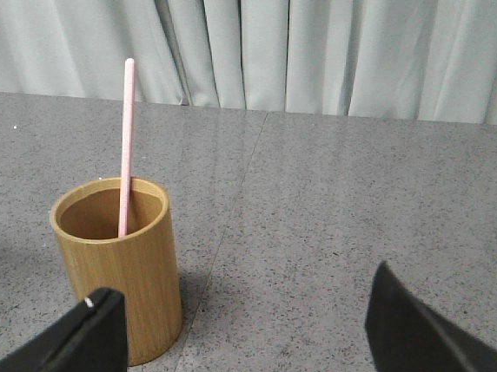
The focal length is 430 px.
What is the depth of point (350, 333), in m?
0.368
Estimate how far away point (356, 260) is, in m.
0.443
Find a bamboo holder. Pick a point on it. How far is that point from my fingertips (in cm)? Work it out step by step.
Where the fingertips would meet: pixel (246, 315), depth ≈ 11.7 cm
Bamboo holder: pixel (135, 264), depth ≈ 29.0 cm
Ahead = object depth - fingertip depth = 29.0 - 11.7 = 17.3 cm
Right of the fingertips ≈ -7.1 cm
Down from the fingertips ≈ 1.3 cm
Distance = √(ahead² + right² + down²) = √(17.3² + (-7.1)² + 1.3²) = 18.7 cm
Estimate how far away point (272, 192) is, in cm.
55.0
